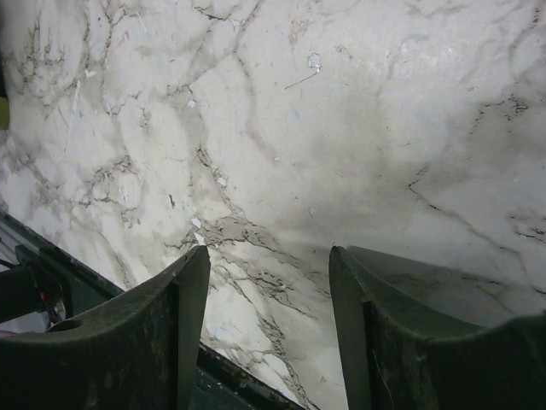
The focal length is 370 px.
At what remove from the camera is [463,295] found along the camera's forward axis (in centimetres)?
11.9

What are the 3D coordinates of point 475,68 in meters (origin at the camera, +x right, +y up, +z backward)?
(0.058, 0.039, -0.104)

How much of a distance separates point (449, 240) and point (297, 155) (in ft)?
0.224

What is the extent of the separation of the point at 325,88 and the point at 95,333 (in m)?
0.112

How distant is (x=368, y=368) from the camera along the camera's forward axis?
79mm

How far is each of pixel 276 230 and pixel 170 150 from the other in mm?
92

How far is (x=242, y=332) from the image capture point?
210 millimetres

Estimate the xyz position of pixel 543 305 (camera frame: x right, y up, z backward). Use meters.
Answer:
(0.078, -0.029, -0.103)

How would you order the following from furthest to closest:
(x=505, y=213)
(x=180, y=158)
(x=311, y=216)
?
(x=180, y=158)
(x=311, y=216)
(x=505, y=213)

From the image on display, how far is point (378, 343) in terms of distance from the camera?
7.1cm

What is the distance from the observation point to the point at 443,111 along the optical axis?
11.2 centimetres

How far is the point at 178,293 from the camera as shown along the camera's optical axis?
10.3cm

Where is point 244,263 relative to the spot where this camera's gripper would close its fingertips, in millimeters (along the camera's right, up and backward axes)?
(-14, -11, -47)

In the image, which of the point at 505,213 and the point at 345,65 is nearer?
the point at 505,213

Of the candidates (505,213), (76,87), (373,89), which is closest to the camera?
(505,213)

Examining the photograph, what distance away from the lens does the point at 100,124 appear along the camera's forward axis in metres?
0.284

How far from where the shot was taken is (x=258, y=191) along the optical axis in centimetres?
17.7

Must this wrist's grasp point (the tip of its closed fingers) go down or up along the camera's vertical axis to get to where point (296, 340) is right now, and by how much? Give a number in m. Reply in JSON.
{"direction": "down", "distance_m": 0.047}

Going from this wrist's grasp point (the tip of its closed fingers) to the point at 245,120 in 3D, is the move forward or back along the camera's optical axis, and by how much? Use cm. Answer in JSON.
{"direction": "forward", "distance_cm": 2.5}

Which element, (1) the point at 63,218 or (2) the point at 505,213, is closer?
(2) the point at 505,213

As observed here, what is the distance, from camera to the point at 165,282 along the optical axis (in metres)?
0.104

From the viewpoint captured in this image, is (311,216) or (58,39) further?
(58,39)

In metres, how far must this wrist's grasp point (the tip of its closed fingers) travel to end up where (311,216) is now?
0.024

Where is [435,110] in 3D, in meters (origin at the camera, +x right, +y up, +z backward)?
(0.051, 0.029, -0.114)

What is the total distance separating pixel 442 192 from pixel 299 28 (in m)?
0.082

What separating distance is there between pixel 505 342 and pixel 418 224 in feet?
0.307

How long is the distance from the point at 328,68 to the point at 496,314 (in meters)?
0.101
